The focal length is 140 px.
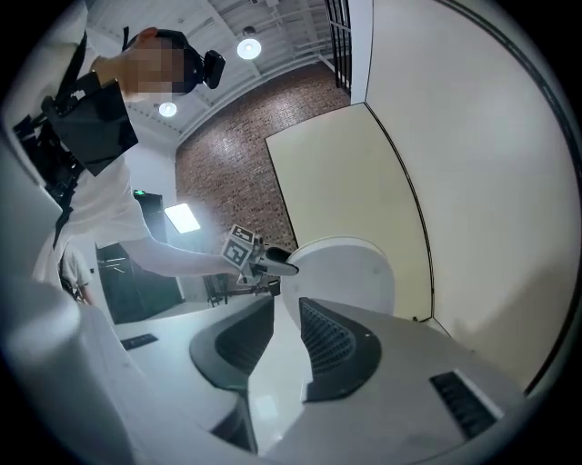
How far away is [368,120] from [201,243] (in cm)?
383.5

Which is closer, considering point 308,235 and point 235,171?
point 308,235

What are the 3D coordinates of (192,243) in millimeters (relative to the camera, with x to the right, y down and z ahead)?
(-2306, 327, 2954)

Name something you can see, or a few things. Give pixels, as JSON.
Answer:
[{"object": "lid", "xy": [351, 272]}]

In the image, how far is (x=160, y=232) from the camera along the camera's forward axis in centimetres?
296.7

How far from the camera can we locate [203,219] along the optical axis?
320.8 cm

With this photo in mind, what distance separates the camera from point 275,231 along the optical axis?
2631mm

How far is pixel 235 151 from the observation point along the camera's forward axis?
2.896 metres

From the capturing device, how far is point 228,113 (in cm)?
301.2

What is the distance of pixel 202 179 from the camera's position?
3228 millimetres

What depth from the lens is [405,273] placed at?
723 mm

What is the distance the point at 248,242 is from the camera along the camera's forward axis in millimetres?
311

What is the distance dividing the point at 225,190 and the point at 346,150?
2.887 metres

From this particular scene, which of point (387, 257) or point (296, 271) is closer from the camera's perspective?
point (296, 271)

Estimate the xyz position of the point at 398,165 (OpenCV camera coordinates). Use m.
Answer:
(0.736, -0.428, 0.713)

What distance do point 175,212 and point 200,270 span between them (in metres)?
1.350

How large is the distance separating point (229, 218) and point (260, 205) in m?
0.827

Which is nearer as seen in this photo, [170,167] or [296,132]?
[296,132]
